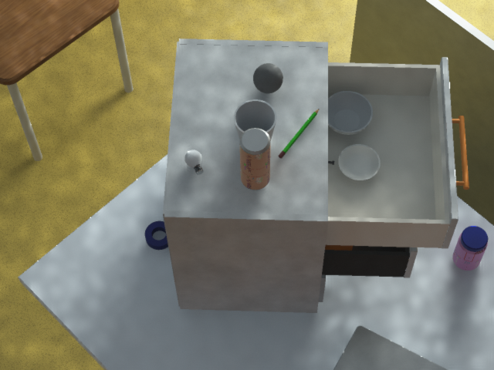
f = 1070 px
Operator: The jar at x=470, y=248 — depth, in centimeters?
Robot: 223 cm.
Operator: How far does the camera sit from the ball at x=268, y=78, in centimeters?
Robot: 199 cm.
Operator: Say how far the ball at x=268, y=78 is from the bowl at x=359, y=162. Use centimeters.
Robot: 27 cm.
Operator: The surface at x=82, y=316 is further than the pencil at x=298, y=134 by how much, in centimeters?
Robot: 30 cm.
